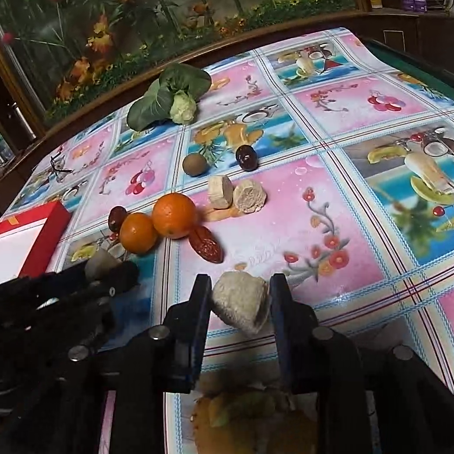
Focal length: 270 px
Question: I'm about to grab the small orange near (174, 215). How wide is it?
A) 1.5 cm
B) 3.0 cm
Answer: B)

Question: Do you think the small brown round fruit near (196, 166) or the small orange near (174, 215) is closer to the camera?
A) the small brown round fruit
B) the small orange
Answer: B)

